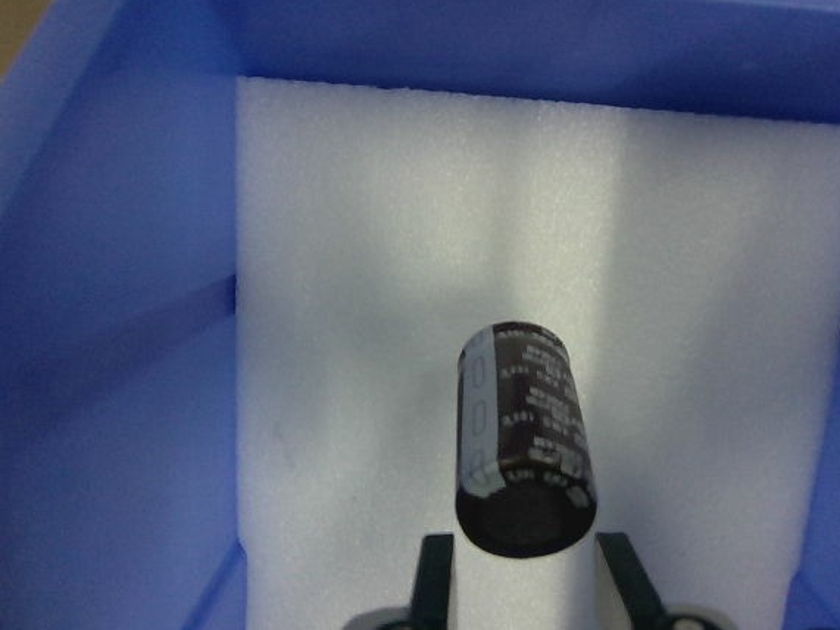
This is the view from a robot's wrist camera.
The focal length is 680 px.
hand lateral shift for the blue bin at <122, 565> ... 8.7 centimeters left
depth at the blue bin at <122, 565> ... 14.5 centimeters
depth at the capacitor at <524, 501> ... 13.7 centimeters
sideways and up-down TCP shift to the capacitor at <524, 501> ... 0.2 centimeters left; 2.5 centimeters up
